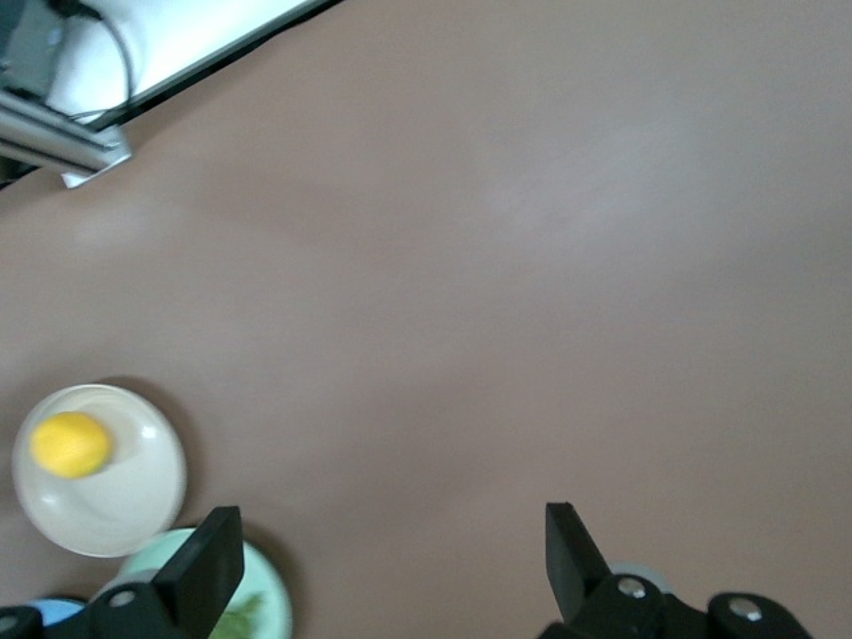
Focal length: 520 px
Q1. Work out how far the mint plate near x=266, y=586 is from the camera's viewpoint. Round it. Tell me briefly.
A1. I'd say 23 inches.

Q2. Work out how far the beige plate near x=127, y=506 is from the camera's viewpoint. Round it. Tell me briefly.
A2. I'd say 23 inches.

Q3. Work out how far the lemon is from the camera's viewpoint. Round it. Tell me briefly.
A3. I'd say 22 inches.

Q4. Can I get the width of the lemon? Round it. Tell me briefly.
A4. About 3 inches.

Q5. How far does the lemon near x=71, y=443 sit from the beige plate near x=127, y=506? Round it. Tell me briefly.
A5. 4 inches

